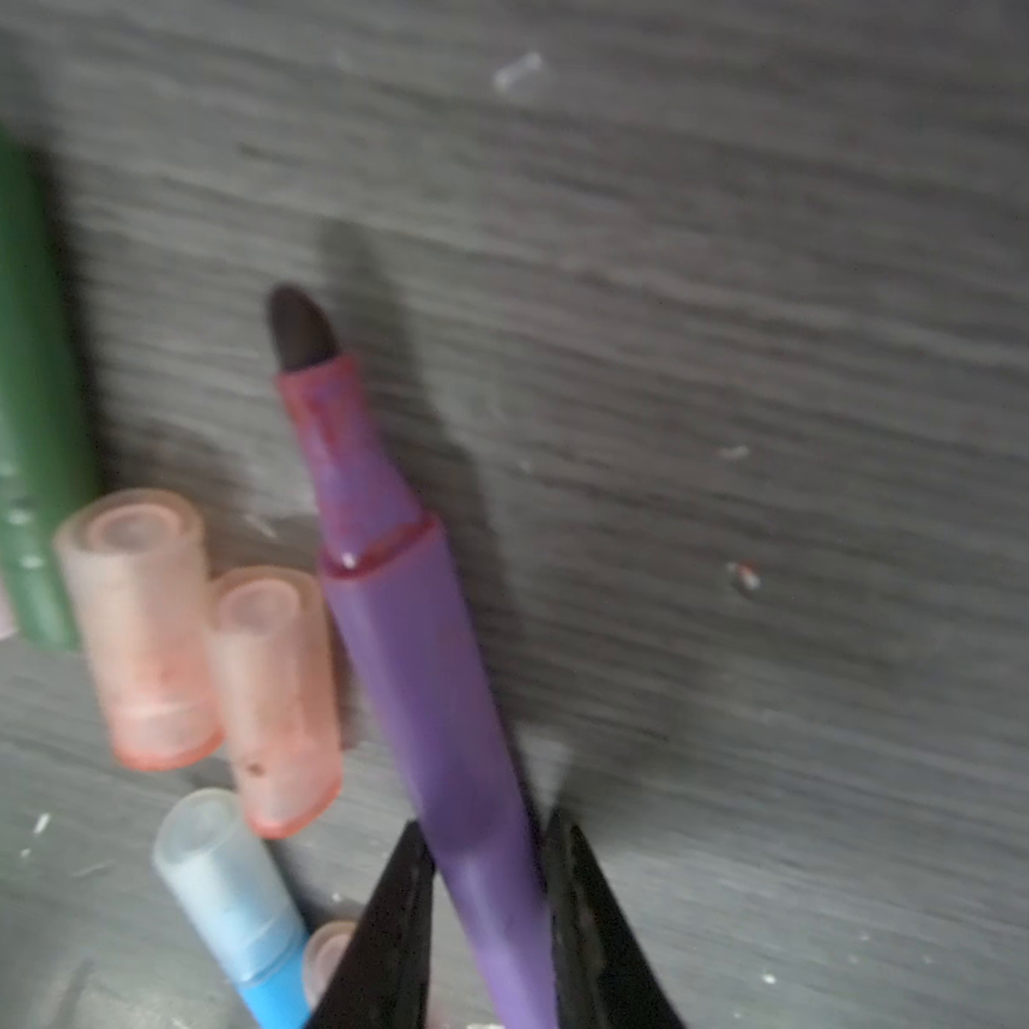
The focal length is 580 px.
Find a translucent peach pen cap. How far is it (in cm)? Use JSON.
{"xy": [129, 544], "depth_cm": 6.9}
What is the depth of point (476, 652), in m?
0.075
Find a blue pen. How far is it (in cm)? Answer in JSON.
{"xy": [215, 863], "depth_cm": 10.1}
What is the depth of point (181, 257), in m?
0.063
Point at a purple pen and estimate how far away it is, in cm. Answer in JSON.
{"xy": [387, 559], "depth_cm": 6.4}
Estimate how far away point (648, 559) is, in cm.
7.1
